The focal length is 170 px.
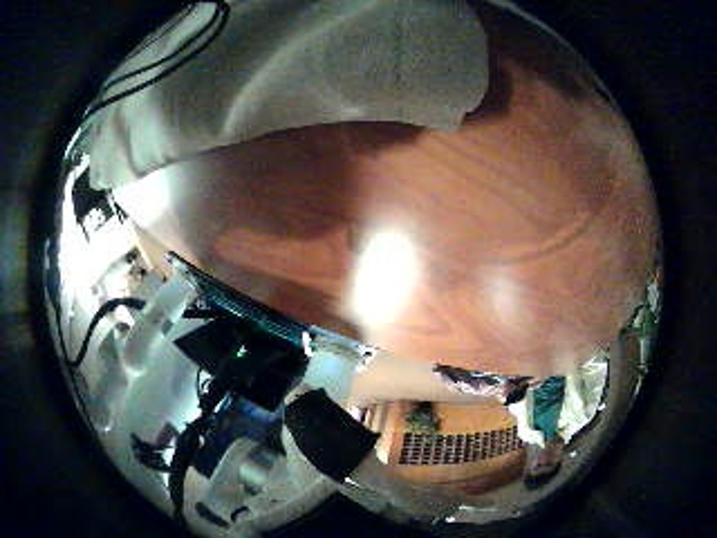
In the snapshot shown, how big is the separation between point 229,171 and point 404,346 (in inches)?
7.65

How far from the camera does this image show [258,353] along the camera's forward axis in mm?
385

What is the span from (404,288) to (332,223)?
5.8cm

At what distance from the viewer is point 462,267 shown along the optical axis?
3.19 inches

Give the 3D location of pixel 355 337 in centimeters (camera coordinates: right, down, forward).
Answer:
(0.2, 7.1, 15.7)

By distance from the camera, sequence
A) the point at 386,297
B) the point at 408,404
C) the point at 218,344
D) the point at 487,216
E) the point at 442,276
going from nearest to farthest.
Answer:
the point at 487,216
the point at 442,276
the point at 386,297
the point at 218,344
the point at 408,404

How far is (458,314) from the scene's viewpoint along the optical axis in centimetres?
10.4

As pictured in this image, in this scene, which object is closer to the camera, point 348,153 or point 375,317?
point 348,153

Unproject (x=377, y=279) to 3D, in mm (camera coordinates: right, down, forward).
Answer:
(15, 9, 102)

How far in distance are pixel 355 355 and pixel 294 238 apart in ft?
0.901

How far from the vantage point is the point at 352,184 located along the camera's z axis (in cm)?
7.1

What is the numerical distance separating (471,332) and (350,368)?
24.9cm

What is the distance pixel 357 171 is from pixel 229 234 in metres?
0.111

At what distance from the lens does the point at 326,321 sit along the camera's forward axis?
15.2 cm

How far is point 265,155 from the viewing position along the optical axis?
7.0 cm

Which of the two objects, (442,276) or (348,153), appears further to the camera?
(442,276)

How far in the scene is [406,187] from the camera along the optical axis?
0.215 feet

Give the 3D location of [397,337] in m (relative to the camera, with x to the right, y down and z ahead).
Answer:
(0.039, 0.064, 0.139)

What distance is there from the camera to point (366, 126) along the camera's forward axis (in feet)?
0.178

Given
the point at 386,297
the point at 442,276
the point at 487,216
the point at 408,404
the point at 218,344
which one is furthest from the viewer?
the point at 408,404

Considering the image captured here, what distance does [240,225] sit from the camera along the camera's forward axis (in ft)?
0.342

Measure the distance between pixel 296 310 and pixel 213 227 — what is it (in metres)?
0.105

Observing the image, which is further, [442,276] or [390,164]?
[442,276]
